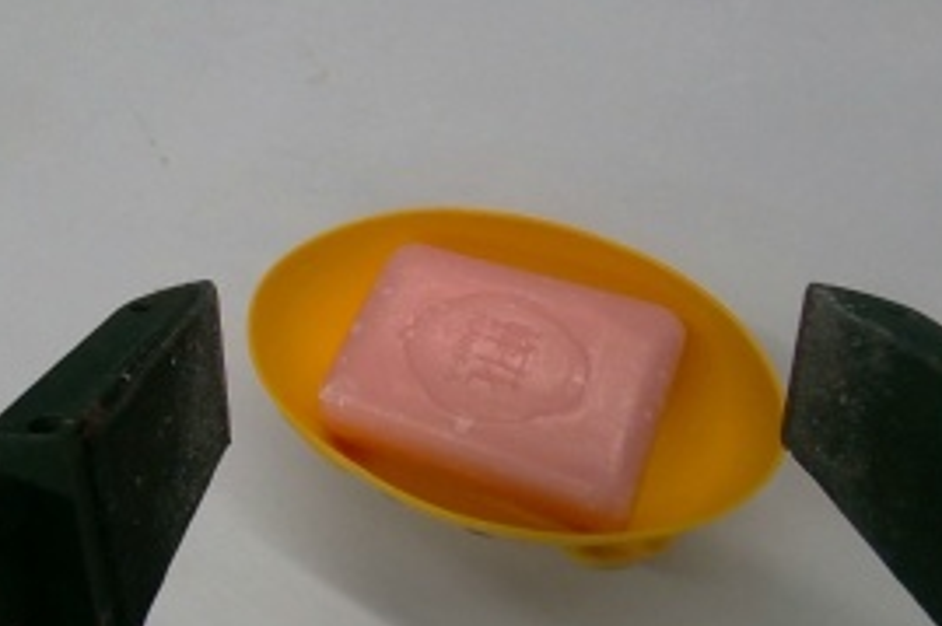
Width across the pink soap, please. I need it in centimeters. 7.2
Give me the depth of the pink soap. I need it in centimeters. 17.1
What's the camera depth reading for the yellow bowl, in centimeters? 16.7
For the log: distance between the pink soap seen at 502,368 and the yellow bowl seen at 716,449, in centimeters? 5.0
